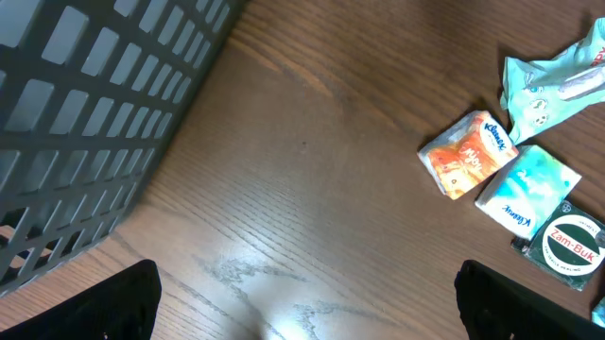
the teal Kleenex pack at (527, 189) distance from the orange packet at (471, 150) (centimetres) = 6.2
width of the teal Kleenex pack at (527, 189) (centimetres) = 7.4
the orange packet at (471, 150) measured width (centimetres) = 7.5
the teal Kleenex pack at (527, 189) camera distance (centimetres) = 27.3
